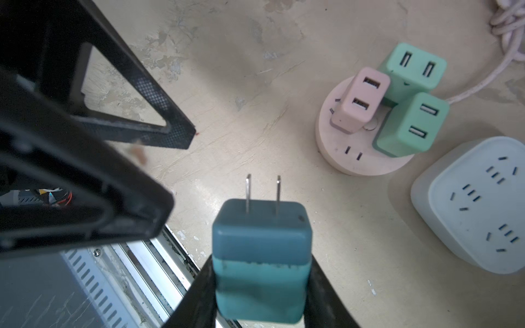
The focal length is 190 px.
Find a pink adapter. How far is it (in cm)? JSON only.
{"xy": [356, 108], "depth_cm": 14.8}
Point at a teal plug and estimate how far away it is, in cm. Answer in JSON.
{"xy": [413, 123], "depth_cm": 14.0}
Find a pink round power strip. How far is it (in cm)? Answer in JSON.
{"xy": [349, 152], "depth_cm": 18.9}
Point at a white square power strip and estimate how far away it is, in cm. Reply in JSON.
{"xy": [467, 195], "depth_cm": 16.9}
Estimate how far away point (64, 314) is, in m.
0.255
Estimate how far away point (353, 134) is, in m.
0.189
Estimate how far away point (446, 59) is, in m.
0.208
